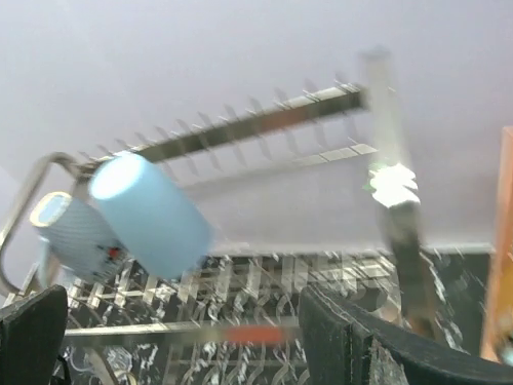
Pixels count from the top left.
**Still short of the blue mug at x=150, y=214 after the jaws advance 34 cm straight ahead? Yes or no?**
no

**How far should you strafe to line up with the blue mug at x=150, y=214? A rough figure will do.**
3 cm to the left or so.

